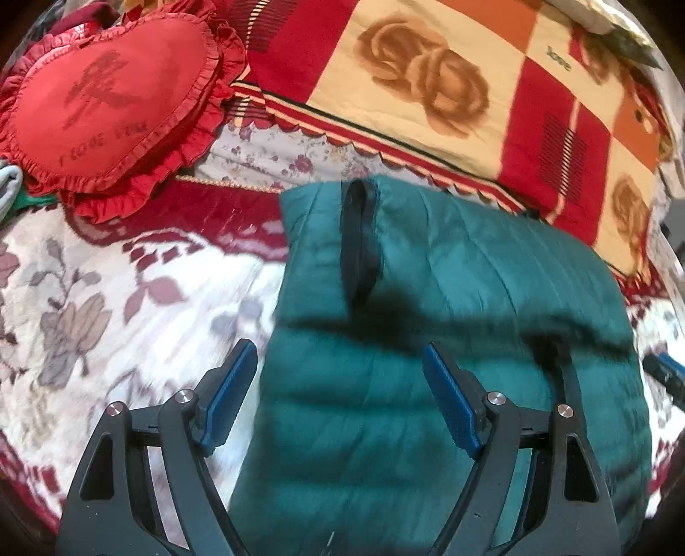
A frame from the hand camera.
The depth of point (405, 408) is 13.2 cm.
Point (406, 433) sits 12.3 cm from the camera.
In this image, the depth of point (442, 244) is roughly 17.6 cm.
The camera sees point (259, 264) at a depth of 23.5 cm.
